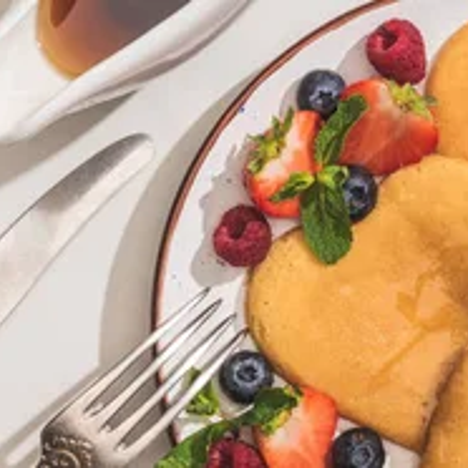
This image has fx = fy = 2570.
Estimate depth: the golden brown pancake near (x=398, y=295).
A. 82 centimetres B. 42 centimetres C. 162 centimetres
A
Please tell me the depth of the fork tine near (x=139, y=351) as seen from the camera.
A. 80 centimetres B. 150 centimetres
A
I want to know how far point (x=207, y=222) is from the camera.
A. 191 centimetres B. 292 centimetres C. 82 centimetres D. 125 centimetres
C
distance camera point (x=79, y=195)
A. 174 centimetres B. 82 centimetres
B
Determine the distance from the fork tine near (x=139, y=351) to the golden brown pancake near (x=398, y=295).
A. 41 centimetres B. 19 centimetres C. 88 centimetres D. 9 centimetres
D
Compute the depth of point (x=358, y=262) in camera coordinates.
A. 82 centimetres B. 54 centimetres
A
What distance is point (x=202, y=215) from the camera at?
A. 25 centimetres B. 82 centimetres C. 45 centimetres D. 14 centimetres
B
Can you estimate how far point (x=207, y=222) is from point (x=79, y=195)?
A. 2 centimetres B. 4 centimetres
B
